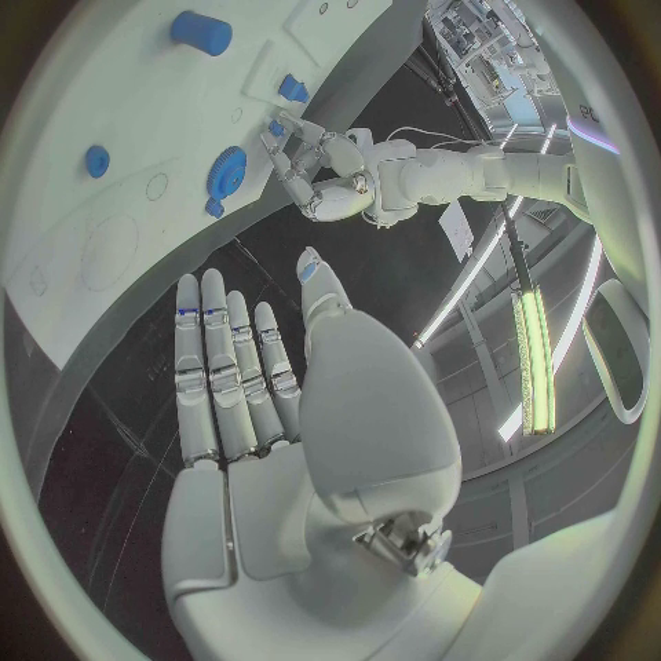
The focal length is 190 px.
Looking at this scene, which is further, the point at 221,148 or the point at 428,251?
the point at 428,251

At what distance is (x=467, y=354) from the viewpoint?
7.620 feet

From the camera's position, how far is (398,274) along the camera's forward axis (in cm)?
100.2

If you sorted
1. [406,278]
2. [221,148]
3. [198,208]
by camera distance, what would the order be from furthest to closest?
[406,278], [198,208], [221,148]

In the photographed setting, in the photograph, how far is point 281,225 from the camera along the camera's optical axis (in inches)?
33.32

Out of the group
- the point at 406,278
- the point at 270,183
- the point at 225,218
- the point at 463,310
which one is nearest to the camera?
the point at 225,218

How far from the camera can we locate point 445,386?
8.441 feet

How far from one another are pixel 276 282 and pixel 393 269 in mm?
649

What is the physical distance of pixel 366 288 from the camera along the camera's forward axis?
1010 mm

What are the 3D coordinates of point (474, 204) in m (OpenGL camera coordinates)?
(0.983, 0.659, -0.867)

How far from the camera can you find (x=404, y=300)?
1.05 metres

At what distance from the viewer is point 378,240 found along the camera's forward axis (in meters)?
0.93

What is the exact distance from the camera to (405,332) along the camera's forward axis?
1.12 metres

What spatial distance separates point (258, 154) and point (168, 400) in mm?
684

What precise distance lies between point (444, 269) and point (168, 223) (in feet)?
4.23

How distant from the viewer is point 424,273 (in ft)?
3.31

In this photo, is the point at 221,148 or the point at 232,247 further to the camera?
the point at 232,247

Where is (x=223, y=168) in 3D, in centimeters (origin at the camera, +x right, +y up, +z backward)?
(-11.7, 15.2, -16.8)

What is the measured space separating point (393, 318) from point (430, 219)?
0.53 m

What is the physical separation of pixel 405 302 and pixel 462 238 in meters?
0.55

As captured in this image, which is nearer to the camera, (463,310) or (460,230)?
(460,230)

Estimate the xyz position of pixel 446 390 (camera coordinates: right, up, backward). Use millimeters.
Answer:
(1984, -775, -2552)

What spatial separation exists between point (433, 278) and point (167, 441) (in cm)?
146.0
